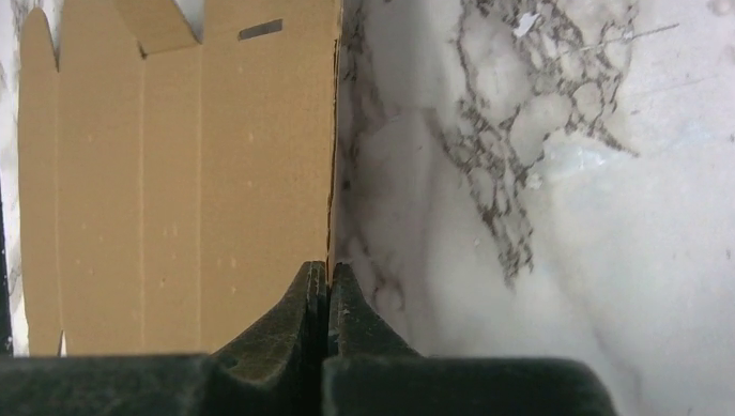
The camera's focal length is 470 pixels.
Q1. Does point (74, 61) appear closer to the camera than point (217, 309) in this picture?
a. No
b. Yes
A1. a. No

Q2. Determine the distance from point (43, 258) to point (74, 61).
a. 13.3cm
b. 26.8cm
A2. a. 13.3cm

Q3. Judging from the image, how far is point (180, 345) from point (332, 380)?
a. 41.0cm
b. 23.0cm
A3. b. 23.0cm

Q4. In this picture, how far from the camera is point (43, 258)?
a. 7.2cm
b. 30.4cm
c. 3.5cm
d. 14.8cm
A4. b. 30.4cm

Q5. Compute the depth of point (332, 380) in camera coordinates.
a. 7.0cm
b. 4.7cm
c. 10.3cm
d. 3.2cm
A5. d. 3.2cm

